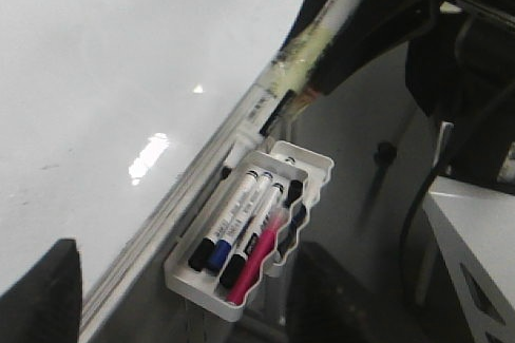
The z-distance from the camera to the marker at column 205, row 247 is 52.2 centimeters.
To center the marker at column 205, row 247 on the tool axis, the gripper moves 2.4 centimeters right and 22.2 centimeters down.
